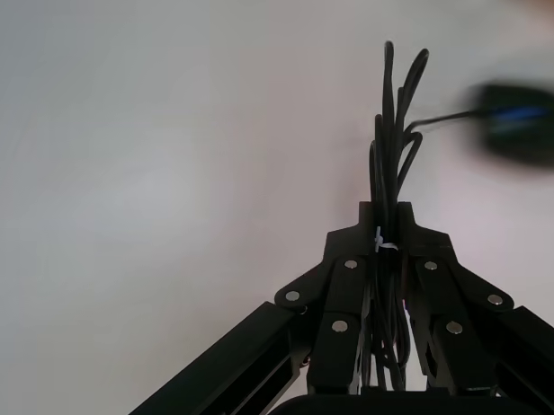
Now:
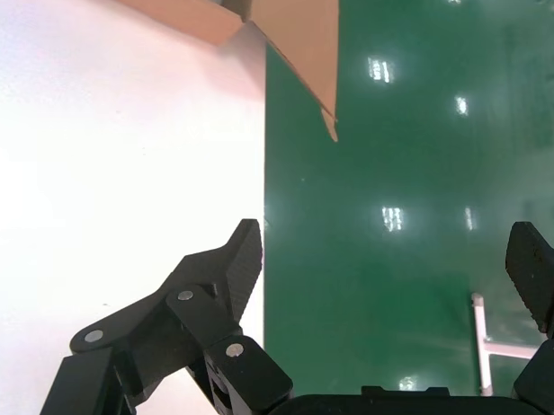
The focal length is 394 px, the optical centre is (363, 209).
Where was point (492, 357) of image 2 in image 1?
out of view
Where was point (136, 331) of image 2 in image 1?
on the gripper
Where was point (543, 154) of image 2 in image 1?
out of view
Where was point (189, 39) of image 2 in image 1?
[550, 16]
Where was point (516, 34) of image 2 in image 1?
out of view
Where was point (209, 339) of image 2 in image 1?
on the gripper
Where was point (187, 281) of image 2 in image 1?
on the gripper
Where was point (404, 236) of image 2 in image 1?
out of view
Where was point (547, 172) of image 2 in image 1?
out of view
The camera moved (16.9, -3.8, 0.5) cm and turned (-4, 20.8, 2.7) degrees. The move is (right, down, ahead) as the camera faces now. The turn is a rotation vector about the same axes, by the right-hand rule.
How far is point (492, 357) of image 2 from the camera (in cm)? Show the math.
Same point in image 1: out of view, so can't triangulate
Depth by eye ≈ 172.9 cm
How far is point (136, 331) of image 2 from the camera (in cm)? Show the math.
Same point in image 1: it moves with the camera, so can't triangulate
Depth by eye ≈ 8.9 cm
